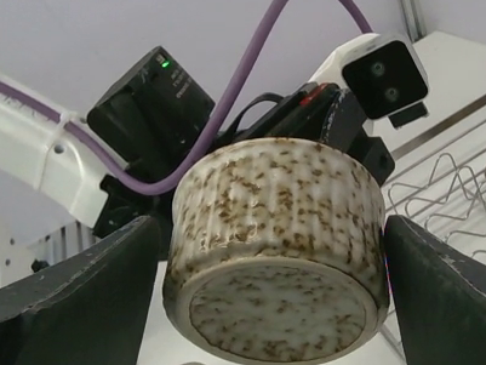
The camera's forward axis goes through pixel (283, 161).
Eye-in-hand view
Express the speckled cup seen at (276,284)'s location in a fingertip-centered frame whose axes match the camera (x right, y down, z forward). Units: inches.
(0.1, 0.5, -0.8)
